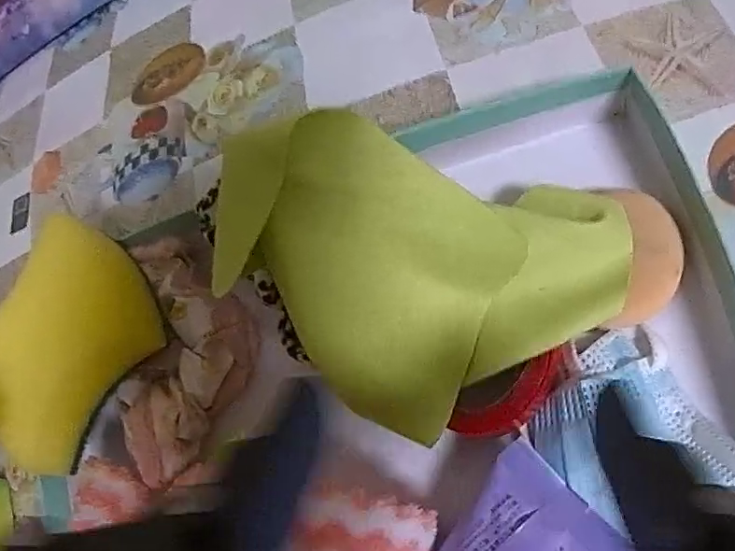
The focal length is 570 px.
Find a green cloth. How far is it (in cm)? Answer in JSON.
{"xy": [417, 289], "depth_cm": 17.3}
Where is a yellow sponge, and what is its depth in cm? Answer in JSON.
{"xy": [79, 315], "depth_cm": 18.1}
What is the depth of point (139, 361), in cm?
19.5
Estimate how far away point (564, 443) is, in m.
0.173
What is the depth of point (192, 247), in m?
0.224
